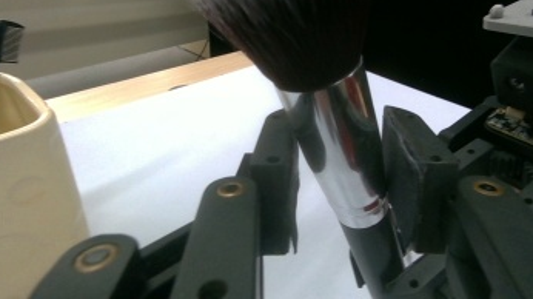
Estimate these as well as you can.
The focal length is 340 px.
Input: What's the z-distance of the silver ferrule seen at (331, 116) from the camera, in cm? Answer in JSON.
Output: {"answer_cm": 7.6}
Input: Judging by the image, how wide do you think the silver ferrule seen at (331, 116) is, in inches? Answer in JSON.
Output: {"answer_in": 0.8}
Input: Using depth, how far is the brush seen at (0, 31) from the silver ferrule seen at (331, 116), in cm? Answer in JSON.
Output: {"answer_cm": 21.5}
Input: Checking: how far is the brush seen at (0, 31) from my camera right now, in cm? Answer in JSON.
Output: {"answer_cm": 18.6}
